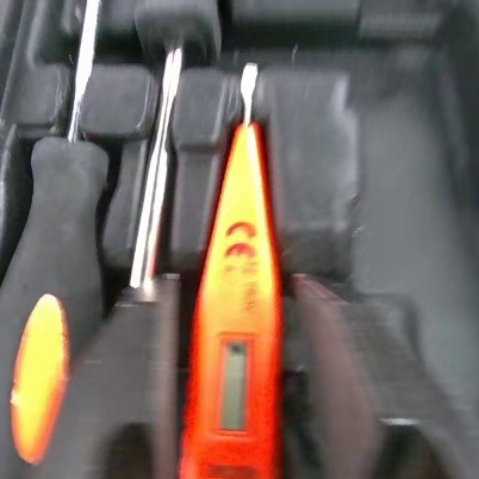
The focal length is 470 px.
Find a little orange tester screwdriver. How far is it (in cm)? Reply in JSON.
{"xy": [226, 335], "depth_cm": 9.0}
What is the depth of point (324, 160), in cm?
10.1
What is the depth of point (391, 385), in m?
0.065
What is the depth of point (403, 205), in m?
0.112
